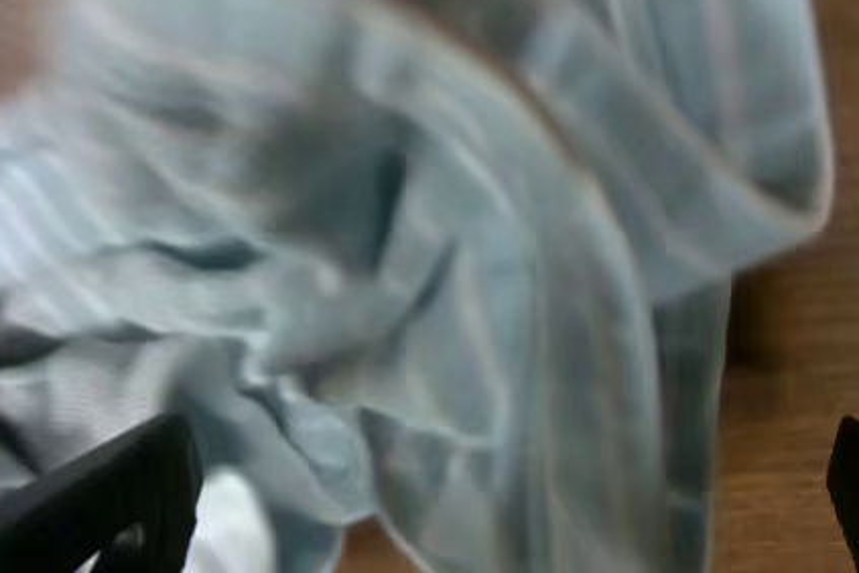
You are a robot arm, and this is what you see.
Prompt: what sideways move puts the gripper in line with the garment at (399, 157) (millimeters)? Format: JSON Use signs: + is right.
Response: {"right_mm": -21}

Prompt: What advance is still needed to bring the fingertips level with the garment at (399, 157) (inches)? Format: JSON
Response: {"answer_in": 1.0}

